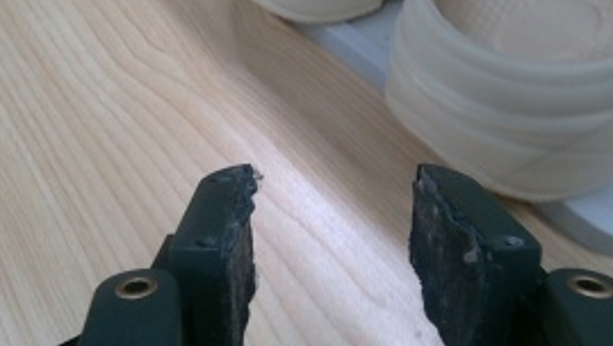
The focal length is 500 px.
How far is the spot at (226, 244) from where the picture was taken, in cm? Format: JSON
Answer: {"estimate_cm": 7.6}
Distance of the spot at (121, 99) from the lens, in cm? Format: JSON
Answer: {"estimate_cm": 22.3}
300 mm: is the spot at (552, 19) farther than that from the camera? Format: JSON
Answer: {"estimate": false}
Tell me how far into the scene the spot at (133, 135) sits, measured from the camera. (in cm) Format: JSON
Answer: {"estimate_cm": 21.1}
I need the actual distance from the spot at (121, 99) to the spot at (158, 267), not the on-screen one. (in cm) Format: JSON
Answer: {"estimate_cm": 16.5}
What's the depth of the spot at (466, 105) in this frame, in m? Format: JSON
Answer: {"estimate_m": 0.138}
